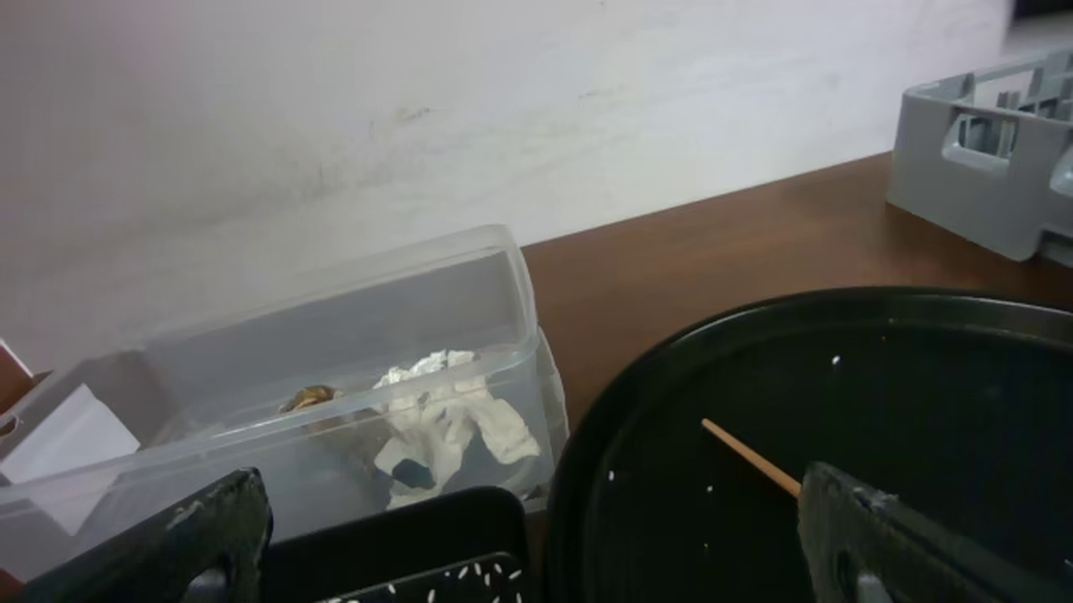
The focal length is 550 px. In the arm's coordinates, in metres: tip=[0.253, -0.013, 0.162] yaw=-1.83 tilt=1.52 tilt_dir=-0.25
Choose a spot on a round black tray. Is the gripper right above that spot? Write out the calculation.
Round black tray: pixel (902, 384)
Where the gripper would land: below the picture
Gap right in the picture ≈ 0.186 m
Gap up in the picture ≈ 0.192 m
Picture right, in the arm's axes = (cos(yaw), sin(yaw)) = (cos(-1.83), sin(-1.83)) = (-0.256, -0.967)
Picture up, in the arm's axes = (-sin(yaw), cos(yaw)) = (0.967, -0.256)
Move = gap right · picture right + gap up · picture up = 0.186 · (-0.256, -0.967) + 0.192 · (0.967, -0.256) = (0.138, -0.229) m
New position = tip + move = (0.253, -0.013) + (0.138, -0.229) = (0.391, -0.242) m
Length of the move = √(0.138² + (-0.229)²) = 0.267 m
Lined up (within 0.02 m)? 0.267 ≥ 0.02, so no
